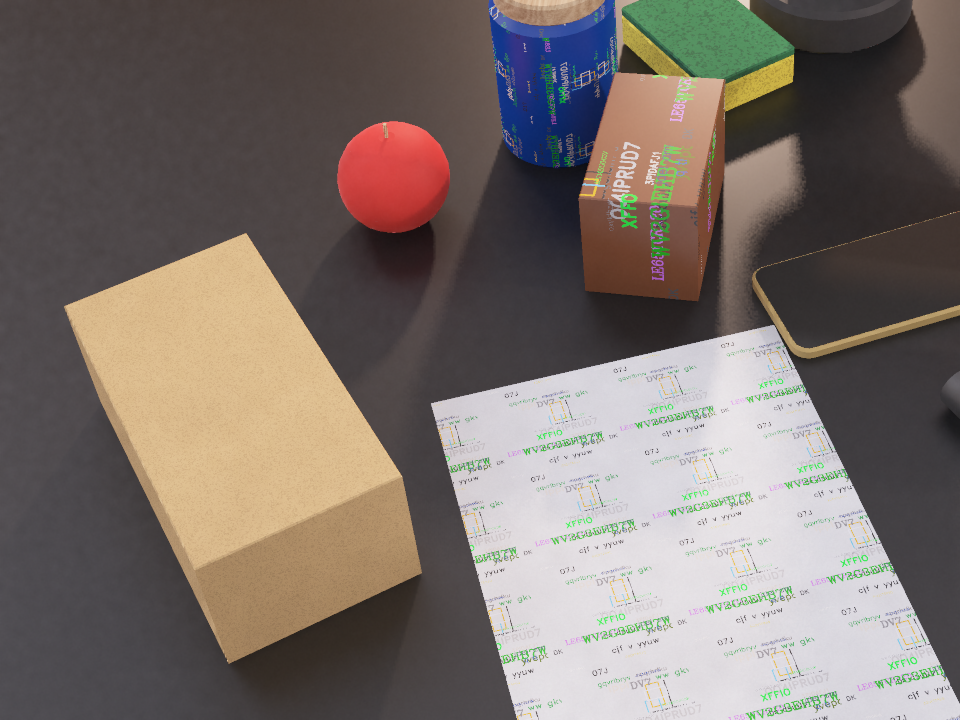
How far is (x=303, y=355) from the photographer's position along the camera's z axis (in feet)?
3.014

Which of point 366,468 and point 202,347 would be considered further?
point 202,347

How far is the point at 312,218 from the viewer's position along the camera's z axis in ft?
3.681

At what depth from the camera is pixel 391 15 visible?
50.07 inches

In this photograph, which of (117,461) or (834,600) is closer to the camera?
(834,600)

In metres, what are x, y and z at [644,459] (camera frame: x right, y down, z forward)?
(0.092, 0.056, 0.953)

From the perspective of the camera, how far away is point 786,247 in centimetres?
105.9

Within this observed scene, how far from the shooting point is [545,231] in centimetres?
109.1

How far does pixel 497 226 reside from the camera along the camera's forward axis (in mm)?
1099

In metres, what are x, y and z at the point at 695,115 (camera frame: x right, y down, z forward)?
(0.131, -0.149, 1.035)

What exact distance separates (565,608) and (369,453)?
0.132 metres

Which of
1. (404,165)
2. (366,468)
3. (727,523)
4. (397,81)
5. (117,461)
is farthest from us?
(397,81)

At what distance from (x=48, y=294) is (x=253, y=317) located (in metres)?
0.217

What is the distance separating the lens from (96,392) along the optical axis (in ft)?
3.383

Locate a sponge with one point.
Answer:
[710,45]

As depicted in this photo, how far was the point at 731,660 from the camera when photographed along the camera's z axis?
85.7 cm

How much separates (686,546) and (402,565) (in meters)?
0.152

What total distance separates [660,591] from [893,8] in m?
0.496
